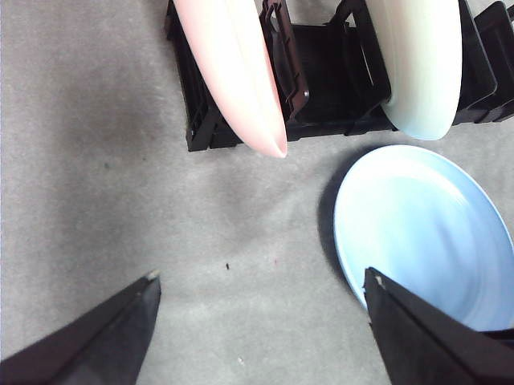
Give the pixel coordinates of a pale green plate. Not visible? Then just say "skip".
(x=422, y=65)
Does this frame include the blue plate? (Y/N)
Y
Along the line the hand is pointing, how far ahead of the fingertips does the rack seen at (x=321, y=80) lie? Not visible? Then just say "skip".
27.4 cm
